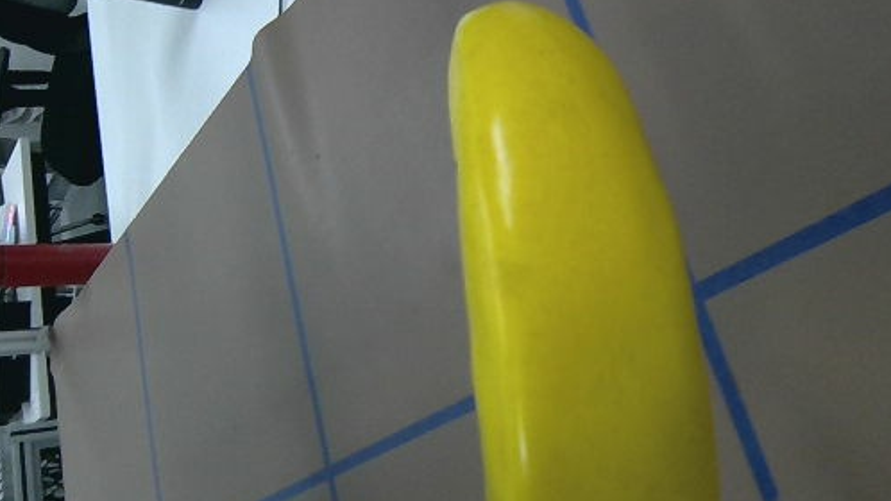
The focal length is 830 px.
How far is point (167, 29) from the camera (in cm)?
112.9
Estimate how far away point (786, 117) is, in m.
0.39
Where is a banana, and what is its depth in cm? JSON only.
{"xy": [582, 356], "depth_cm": 11.3}
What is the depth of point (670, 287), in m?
0.12
